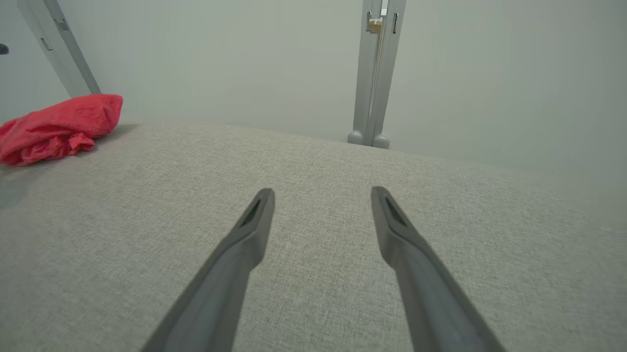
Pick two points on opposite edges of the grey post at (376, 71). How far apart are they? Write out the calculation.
Physical size: about 7.7 cm
Edge pixels: (357, 70), (392, 73)
Size in the image = sqrt((392 - 357)^2 + (73 - 70)^2) = 35 px
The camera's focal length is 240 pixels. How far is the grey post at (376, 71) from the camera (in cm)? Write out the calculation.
Depth = focal length * physical size / size in the image = 240 * 7.7 / 35 = 52.8 cm
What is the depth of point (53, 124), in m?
0.297
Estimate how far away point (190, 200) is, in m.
0.239
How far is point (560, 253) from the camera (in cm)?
18.8
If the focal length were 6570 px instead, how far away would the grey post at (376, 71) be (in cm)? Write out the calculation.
Depth = focal length * physical size / size in the image = 6570 * 7.7 / 35 = 1445.4 cm
